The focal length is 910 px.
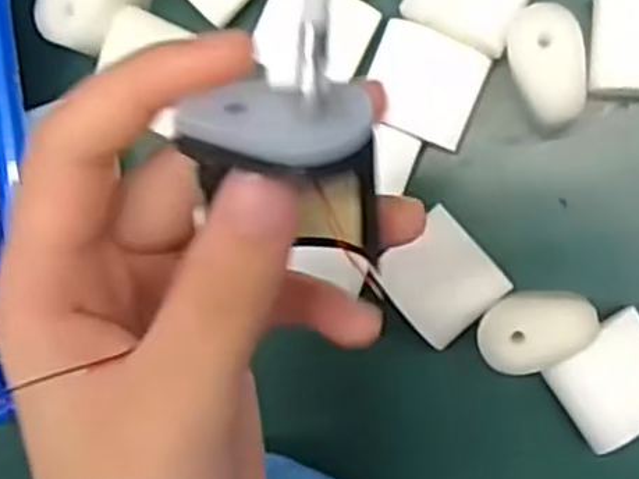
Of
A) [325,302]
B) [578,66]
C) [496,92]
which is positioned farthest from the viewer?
[496,92]

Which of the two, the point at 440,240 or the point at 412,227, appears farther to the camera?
the point at 440,240

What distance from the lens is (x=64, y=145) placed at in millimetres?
175

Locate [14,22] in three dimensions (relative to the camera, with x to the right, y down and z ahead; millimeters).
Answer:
(-102, -73, 310)

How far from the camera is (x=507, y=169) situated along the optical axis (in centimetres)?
30.4

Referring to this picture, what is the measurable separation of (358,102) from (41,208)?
6.5 cm

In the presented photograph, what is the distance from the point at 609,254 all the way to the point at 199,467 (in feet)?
0.590

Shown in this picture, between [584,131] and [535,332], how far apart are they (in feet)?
0.237

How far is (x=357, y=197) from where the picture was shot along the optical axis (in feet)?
0.593

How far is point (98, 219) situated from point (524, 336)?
0.475 feet

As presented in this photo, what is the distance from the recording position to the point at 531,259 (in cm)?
30.6

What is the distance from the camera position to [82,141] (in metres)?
0.177

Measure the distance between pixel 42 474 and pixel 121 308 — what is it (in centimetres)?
3.7

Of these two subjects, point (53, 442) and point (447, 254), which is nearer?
point (53, 442)

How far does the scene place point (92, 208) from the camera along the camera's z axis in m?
0.185

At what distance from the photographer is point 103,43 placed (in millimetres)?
311

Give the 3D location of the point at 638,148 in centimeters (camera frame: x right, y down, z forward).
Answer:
(10.6, -3.0, 29.9)

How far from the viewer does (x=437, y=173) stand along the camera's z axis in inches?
11.96

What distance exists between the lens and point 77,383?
0.595ft

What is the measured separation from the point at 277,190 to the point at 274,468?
0.455ft

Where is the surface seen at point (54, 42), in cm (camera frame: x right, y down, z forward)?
(-8.8, -6.6, 30.6)

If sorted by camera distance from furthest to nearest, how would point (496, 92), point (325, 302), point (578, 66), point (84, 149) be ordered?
point (496, 92) → point (578, 66) → point (325, 302) → point (84, 149)

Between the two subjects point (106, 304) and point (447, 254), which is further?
point (447, 254)
